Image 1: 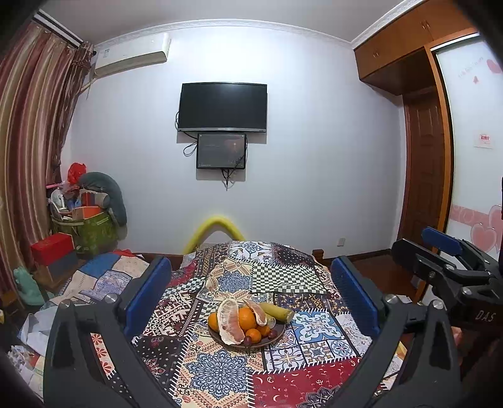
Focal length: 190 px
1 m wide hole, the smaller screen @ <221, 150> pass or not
yes
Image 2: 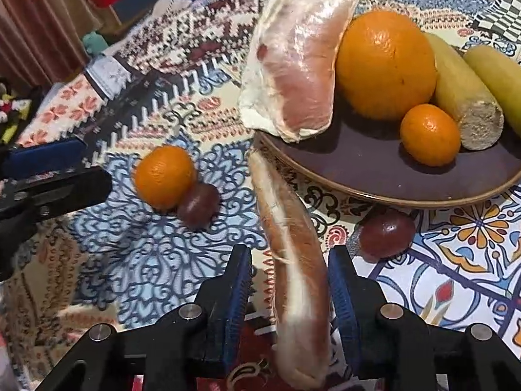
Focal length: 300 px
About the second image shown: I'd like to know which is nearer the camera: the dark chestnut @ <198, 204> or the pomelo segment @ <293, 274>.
The pomelo segment is closest.
